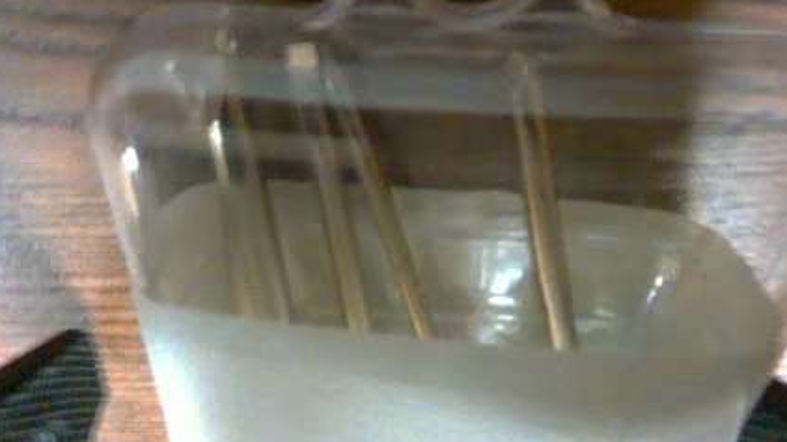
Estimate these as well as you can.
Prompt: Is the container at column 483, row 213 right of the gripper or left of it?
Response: right

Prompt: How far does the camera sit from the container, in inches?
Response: 3

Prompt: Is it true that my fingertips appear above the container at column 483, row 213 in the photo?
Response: no

